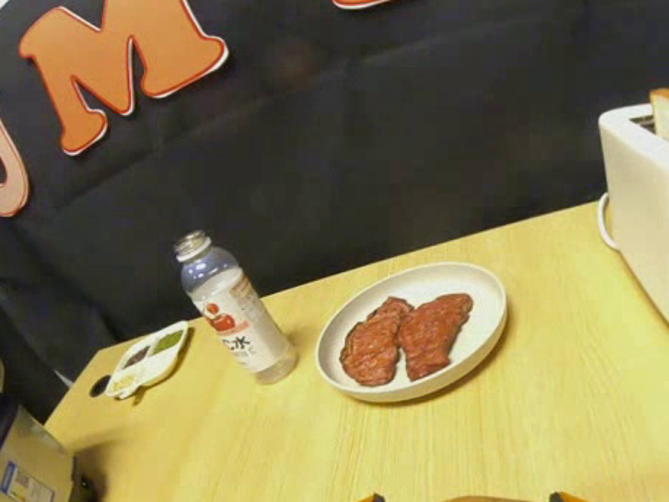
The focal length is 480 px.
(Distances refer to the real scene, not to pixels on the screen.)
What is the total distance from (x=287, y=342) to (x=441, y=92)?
40.5 cm

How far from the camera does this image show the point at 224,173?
70.8cm

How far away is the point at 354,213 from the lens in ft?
2.275

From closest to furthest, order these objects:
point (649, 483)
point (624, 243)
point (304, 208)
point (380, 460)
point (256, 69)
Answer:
point (649, 483) < point (380, 460) < point (624, 243) < point (256, 69) < point (304, 208)

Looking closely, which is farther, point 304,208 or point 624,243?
point 304,208

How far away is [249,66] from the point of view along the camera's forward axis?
61.0 cm

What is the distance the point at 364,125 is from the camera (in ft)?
2.042

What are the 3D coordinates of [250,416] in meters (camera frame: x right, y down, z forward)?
(-0.100, 0.198, 0.476)

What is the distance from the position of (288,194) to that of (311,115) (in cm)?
14.0

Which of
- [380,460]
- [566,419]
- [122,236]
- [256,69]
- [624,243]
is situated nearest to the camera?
[566,419]

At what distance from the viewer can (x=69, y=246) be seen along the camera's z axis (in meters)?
0.864

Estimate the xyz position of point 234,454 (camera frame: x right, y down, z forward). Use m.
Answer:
(-0.113, 0.226, 0.427)

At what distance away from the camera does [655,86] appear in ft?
1.578

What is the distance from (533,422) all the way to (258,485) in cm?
25.1

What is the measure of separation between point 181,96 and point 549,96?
52.7cm

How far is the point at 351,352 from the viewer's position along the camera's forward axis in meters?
0.477

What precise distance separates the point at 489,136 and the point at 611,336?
0.362 meters

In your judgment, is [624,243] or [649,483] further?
[624,243]

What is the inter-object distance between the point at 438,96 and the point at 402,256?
263mm

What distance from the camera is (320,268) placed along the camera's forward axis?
75.6 cm

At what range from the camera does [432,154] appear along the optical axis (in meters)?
0.621

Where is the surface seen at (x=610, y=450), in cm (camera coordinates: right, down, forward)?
(17.5, 14.9, 24.0)

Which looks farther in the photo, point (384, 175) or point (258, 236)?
point (258, 236)
